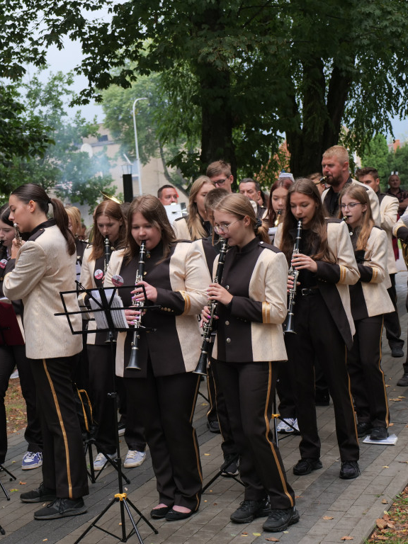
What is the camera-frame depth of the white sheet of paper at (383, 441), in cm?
648.8
